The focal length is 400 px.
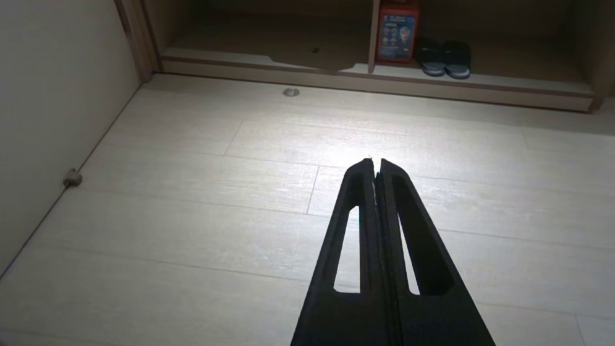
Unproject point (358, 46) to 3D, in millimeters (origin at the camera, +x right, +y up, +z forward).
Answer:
(207, 499, 1603)

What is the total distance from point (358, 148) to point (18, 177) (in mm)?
881

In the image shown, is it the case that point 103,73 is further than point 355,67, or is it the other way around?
point 355,67

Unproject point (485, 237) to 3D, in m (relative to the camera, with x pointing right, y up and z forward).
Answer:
(0.444, -0.161, 0.963)

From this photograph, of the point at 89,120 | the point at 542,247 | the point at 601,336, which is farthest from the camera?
the point at 89,120

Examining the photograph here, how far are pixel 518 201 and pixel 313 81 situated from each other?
82.5 centimetres

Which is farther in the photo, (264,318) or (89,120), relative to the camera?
(89,120)

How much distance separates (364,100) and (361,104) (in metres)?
0.031

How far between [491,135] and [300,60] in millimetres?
742

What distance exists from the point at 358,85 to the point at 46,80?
0.945 metres

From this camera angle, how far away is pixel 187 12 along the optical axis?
5.691ft

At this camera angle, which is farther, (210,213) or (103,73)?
(103,73)

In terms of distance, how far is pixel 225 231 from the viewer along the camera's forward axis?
1.009 m

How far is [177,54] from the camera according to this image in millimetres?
1580

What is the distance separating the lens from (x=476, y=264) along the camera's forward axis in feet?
2.965

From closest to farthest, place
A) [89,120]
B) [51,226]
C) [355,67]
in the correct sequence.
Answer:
[51,226] → [89,120] → [355,67]

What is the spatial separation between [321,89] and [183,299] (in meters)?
0.913

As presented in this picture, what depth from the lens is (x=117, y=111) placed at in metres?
1.395

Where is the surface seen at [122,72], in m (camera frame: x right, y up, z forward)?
(-0.616, 0.335, 1.415)

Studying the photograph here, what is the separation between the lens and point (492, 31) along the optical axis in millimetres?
1703

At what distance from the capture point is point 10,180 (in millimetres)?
985

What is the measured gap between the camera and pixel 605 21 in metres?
1.322

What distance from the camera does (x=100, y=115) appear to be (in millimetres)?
1309
